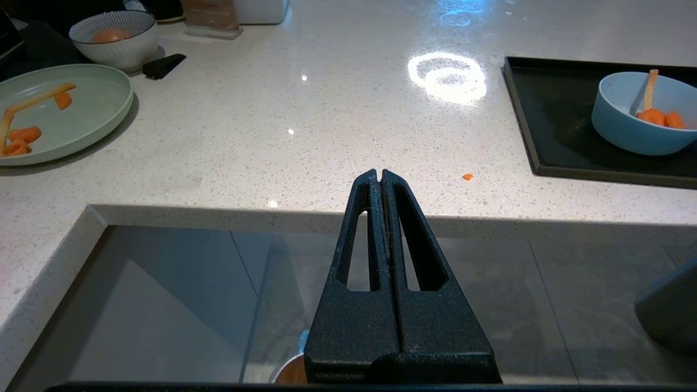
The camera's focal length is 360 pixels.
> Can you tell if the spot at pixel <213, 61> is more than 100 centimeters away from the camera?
nope
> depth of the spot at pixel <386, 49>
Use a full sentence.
Along the camera's viewing axis, the spot at pixel <386, 49> is 55.2 centimeters out.
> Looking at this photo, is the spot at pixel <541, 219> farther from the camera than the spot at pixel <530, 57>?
nope
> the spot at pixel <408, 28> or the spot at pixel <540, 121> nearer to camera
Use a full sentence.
When the spot at pixel <408, 28> and the spot at pixel <540, 121> are compared by distance to the camera, the closer is the spot at pixel <540, 121>.
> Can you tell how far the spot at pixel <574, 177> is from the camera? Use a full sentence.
Along the camera's viewing axis, the spot at pixel <574, 177> is 36.9 centimeters out.
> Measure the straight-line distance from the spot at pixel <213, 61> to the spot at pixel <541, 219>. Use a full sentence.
The real-world distance between the spot at pixel <213, 61> and the spot at pixel <541, 219> is approximately 49.7 centimeters.
